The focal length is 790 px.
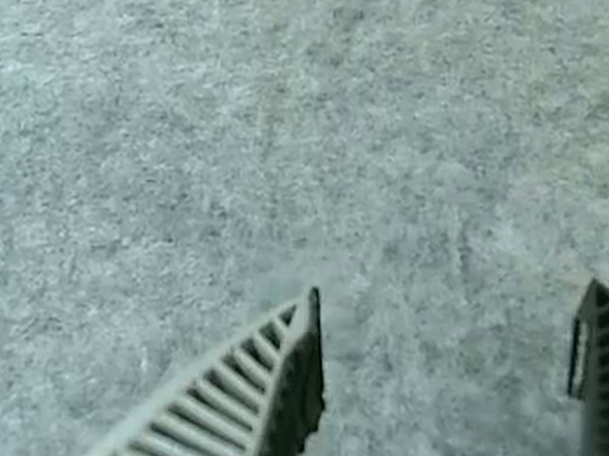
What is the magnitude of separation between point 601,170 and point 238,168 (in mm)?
90

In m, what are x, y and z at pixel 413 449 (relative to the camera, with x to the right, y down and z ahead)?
(0.023, 0.047, 0.167)

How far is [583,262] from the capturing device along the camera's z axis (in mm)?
172

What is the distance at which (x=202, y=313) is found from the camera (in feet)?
0.624

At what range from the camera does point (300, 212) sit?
19.5cm

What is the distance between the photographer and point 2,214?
21.5 centimetres

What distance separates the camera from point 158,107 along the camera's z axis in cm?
21.9

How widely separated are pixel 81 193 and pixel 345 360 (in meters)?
0.084

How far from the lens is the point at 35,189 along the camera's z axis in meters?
0.216

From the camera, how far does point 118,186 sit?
211 mm

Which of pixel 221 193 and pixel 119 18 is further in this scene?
pixel 119 18

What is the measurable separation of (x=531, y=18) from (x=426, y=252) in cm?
7.2

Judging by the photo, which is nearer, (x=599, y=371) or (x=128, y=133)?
(x=599, y=371)

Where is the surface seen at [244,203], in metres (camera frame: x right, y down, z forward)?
(-0.015, -0.006, 0.199)

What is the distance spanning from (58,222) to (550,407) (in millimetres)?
129

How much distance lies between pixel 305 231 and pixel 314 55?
53 millimetres

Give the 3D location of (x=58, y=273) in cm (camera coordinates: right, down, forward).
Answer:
(-5.9, 1.1, 20.4)

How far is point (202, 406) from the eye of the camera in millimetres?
104

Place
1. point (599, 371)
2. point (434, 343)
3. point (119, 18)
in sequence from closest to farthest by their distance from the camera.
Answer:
point (599, 371) → point (434, 343) → point (119, 18)

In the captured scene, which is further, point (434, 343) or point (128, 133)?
point (128, 133)

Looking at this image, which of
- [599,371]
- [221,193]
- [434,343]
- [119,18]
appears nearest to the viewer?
[599,371]

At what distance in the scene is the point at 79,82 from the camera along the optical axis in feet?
0.752

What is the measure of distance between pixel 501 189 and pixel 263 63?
76 millimetres
